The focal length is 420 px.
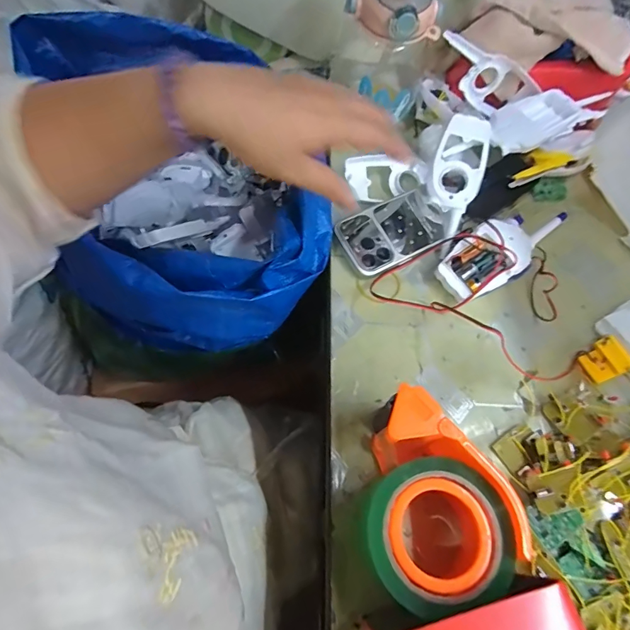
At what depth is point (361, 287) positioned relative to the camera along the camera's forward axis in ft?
1.482

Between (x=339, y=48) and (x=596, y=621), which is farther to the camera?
(x=339, y=48)

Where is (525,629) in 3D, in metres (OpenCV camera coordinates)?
(0.121, 0.181, 0.242)

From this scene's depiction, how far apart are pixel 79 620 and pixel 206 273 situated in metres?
0.292

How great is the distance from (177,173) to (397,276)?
0.319 meters

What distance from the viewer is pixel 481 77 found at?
1.671ft

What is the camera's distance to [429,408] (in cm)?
31.9

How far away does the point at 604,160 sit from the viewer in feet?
1.442

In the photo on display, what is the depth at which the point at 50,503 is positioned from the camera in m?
0.208

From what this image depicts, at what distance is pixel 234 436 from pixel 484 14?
0.561 meters

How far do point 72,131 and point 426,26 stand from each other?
0.371 metres

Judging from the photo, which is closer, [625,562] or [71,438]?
[71,438]

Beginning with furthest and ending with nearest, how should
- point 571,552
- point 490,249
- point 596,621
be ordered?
point 490,249
point 571,552
point 596,621

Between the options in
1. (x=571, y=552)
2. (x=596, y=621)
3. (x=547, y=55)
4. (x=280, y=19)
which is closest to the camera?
(x=596, y=621)

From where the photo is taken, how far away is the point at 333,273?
0.456m

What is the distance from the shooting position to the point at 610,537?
329 millimetres

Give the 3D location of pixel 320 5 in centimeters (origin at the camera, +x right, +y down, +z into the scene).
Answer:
(0.7, -41.8, 56.6)

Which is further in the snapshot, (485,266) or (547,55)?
(547,55)

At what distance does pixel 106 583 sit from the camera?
215 mm

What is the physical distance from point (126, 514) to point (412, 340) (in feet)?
0.959

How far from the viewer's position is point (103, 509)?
0.234m

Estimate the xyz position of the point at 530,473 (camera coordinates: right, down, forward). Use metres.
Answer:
(0.185, 0.136, 0.361)

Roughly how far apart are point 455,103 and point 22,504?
1.943 feet
